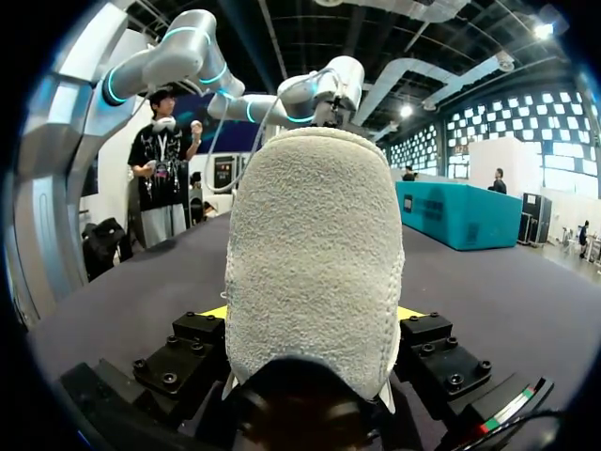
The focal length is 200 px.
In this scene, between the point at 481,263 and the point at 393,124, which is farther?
the point at 393,124

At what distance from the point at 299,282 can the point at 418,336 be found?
59 mm

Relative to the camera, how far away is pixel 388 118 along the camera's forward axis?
622.1 cm

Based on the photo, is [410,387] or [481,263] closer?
[410,387]

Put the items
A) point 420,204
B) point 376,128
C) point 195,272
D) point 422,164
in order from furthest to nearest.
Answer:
point 376,128 > point 422,164 > point 420,204 > point 195,272

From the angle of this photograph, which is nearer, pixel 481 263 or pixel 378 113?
pixel 481 263

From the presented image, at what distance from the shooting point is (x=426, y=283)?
21.9 centimetres

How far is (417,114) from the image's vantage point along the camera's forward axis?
5501 mm

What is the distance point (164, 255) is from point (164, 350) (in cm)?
30.3

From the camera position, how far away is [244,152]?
64.85 inches

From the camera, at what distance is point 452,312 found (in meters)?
0.153

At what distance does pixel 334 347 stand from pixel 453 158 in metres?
6.955

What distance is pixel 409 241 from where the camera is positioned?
1.357 ft

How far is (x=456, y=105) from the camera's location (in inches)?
162.97

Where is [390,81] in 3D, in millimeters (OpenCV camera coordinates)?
(2097, -4085, 3947)

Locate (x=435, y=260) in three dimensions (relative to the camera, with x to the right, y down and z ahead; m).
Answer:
(0.210, 0.051, 0.292)

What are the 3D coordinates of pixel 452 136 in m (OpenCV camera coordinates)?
(4.539, -3.083, 4.741)

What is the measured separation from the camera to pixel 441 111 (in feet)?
15.903

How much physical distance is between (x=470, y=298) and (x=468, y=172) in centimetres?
620.1

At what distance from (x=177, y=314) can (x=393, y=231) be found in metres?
0.189

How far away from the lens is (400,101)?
5.330 m

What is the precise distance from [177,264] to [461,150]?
682.1 cm

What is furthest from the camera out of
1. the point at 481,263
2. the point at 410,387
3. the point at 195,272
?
the point at 481,263
